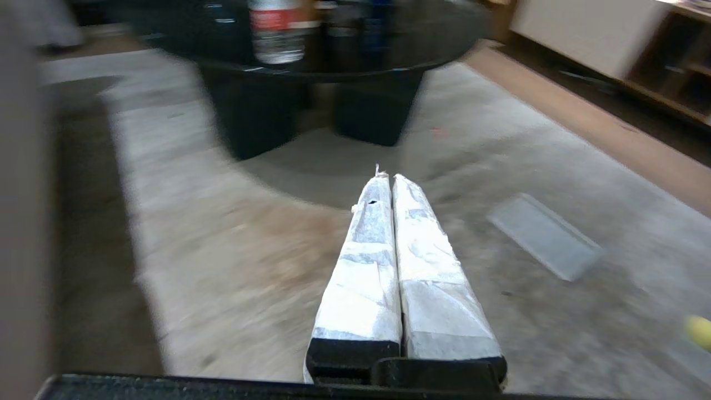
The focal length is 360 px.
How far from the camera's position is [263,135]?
3.572 ft

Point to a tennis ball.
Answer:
(699,332)

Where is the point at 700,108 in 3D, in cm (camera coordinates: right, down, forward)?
(128.2, -36.2, 132.5)

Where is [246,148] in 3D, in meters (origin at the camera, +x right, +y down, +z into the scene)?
(-0.328, -0.172, 1.080)

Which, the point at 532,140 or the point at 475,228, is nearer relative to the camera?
the point at 475,228

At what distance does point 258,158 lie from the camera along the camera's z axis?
1.121 metres

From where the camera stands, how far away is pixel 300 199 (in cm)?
101.4

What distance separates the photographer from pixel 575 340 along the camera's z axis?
784mm

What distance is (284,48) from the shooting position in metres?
0.631

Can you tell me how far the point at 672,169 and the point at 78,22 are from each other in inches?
99.19

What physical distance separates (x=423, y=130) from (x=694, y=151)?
1.069 metres

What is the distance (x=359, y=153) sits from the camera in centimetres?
117.4

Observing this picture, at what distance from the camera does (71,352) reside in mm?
686

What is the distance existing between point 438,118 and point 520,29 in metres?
0.923

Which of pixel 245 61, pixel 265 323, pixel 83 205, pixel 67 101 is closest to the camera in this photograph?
pixel 245 61

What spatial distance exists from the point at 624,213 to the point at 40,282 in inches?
56.42

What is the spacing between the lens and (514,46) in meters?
1.949

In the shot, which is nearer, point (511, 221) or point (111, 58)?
point (511, 221)
